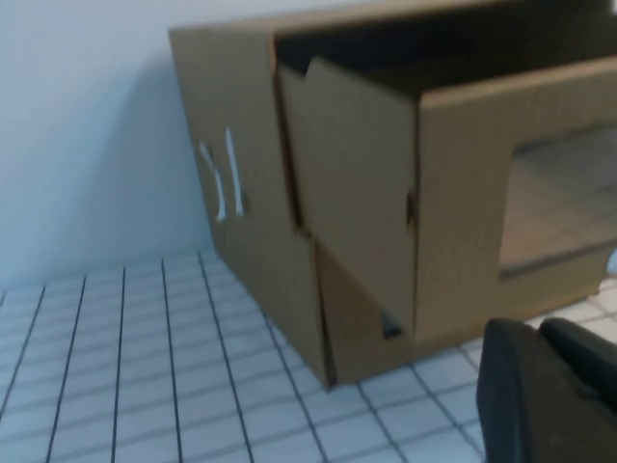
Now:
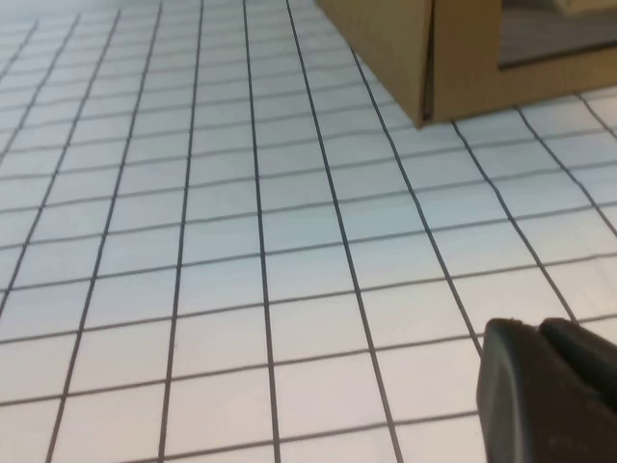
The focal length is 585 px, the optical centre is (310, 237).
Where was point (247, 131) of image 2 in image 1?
[169, 410]
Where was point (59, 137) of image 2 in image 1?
out of view
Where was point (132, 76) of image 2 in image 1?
[57, 359]
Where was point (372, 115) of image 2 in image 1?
[286, 381]
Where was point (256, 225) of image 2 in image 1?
out of view
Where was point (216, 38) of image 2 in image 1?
[138, 309]
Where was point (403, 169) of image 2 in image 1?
[318, 438]
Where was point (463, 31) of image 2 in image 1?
[351, 312]
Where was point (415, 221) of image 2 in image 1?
out of view
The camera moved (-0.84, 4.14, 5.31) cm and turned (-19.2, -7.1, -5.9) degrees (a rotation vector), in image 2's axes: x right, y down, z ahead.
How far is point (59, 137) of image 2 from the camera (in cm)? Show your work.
Same point in image 1: out of view, so can't triangulate
Depth ≈ 43.1 cm
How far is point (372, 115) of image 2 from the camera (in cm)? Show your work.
Same point in image 1: (286, 381)
Lens distortion: small
With the camera's turn undone = (286, 381) rotated by (19.2, 7.1, 5.9) degrees = (355, 183)
Shift in y = 183 - 115 = 68 px
Pixels from centre = 183 - 237 = -54 px
Depth = (focal length * move down - pixels from centre * move ahead) / shift = (585 * 4.14 - (-54) * 5.31) / 68 = (2421.9 - (-286.74)) / 68 = 2708.64 / 68 = 39.8 cm
